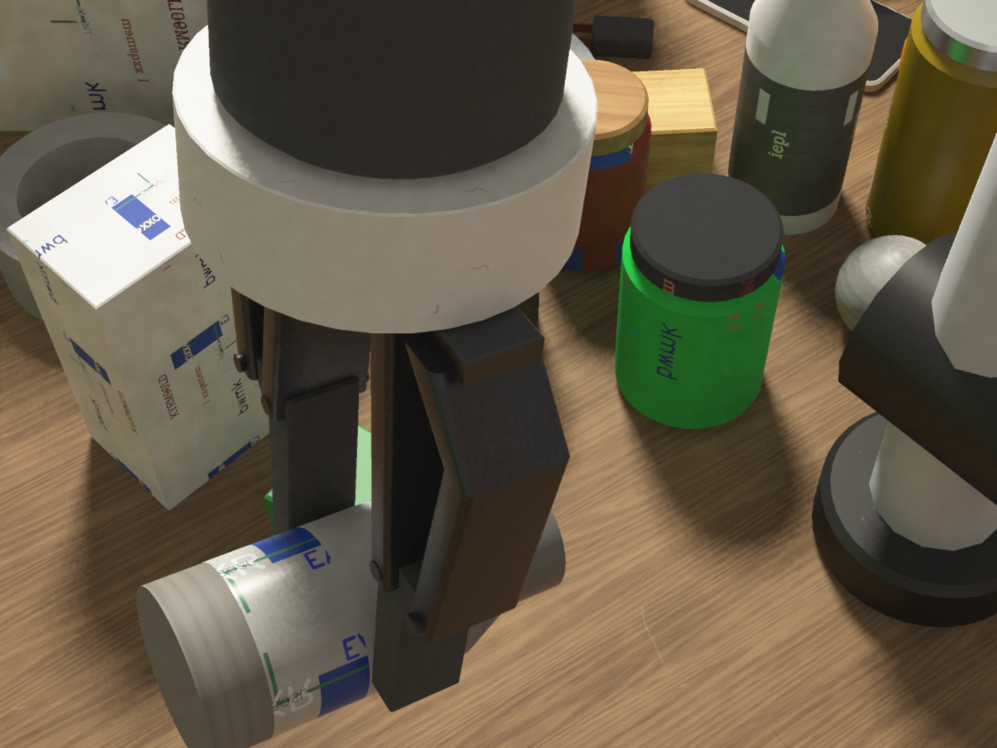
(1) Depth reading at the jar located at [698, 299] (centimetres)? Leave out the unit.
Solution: 67.6
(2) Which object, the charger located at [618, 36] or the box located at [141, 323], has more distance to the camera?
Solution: charger
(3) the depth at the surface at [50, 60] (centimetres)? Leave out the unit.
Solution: 84.9
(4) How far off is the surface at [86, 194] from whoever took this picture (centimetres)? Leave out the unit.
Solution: 64.9
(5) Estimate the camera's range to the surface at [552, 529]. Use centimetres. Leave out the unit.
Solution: 36.7
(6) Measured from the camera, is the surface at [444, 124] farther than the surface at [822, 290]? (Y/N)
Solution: N
